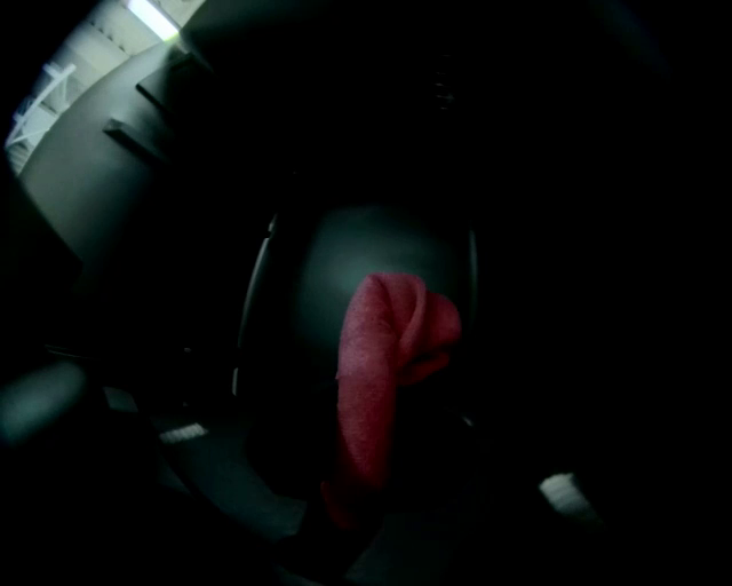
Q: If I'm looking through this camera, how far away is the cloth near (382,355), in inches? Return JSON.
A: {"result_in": 2.8}
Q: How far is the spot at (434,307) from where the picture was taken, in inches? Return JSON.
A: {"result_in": 3.8}
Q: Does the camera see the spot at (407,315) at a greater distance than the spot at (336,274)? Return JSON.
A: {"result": false}
